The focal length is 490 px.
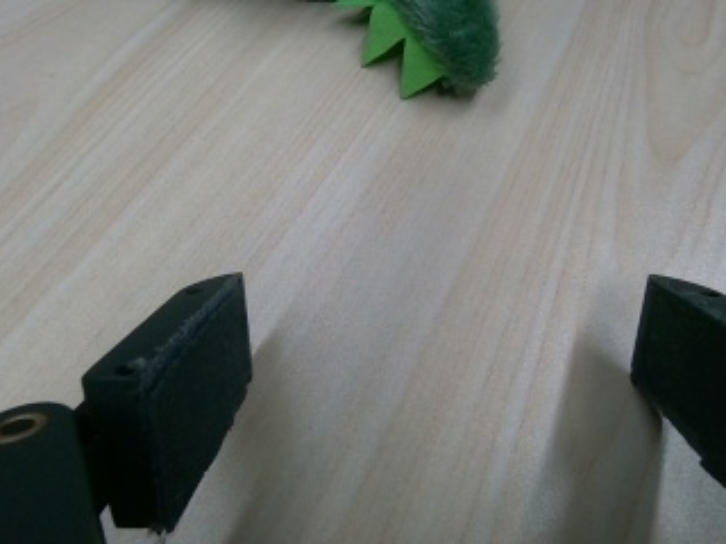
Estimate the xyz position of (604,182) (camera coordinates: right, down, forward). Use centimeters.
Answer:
(6.3, -2.3, 12.4)

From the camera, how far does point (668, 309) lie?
0.08m

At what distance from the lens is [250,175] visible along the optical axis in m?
0.13

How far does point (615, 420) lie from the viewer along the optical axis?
9.6 centimetres

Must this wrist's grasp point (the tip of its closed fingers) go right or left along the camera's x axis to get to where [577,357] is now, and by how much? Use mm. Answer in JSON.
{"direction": "right", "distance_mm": 28}

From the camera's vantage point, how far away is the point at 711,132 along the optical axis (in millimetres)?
129

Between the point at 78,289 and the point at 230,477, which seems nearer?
the point at 230,477

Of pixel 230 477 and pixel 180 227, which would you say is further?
pixel 180 227

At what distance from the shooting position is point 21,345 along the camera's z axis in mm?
112

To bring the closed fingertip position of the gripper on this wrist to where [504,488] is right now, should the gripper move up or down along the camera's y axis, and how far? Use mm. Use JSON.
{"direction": "down", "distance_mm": 34}

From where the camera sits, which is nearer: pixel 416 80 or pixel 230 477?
pixel 230 477

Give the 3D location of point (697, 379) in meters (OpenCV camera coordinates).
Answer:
(0.053, 0.017, 0.073)

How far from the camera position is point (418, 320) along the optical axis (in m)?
0.11

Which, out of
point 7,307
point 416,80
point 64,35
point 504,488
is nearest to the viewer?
point 504,488

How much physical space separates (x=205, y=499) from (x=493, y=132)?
0.11 metres

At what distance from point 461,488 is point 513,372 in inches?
1.02

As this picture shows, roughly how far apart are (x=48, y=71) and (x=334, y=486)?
0.483 ft

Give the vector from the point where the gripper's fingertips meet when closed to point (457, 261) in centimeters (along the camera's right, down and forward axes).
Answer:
(0.4, -1.0, 0.3)

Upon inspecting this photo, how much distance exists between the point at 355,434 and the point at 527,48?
125 mm

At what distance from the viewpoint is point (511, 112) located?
13.7 cm

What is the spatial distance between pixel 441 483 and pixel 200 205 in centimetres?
8.7

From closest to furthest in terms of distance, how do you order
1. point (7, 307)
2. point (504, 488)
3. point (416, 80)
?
point (504, 488) < point (7, 307) < point (416, 80)

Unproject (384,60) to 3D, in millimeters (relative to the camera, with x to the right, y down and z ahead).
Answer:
(7, -64, 149)

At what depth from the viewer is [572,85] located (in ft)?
0.46

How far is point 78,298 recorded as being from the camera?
0.12 metres

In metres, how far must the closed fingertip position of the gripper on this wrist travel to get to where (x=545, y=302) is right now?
0.02

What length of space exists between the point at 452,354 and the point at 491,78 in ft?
0.26
